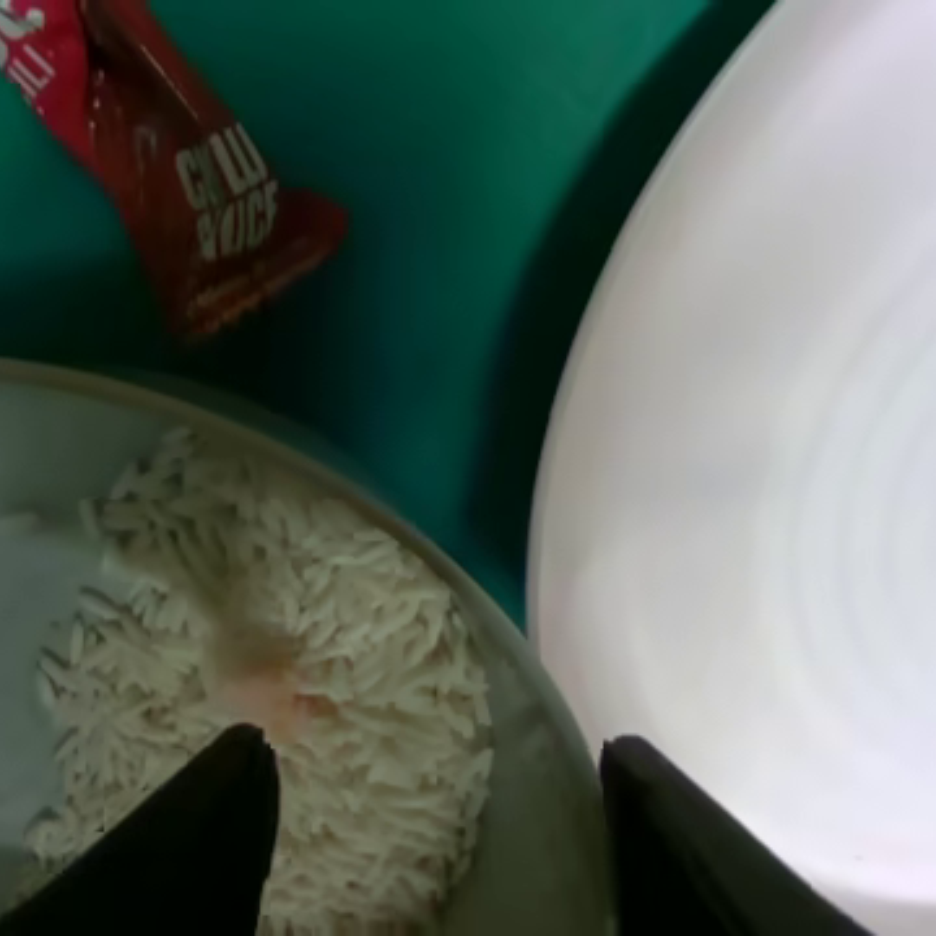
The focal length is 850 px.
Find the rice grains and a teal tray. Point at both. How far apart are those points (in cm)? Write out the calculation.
Rice grains: pixel (308, 679), depth ≈ 11.2 cm
Teal tray: pixel (464, 157), depth ≈ 10.5 cm
Offset across the image ≈ 7.0 cm
Depth offset = 11.2 - 10.5 = 0.7 cm
Total distance = √(offset across the image² + depth offset²) = √(7.0² + 0.7²) = 7.0 cm
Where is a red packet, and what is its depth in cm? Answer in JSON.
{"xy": [167, 157], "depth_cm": 9.3}
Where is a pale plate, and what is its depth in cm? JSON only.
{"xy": [906, 391], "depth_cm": 11.5}
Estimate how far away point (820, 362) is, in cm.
11.3
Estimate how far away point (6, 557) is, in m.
0.112
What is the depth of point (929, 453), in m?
0.119
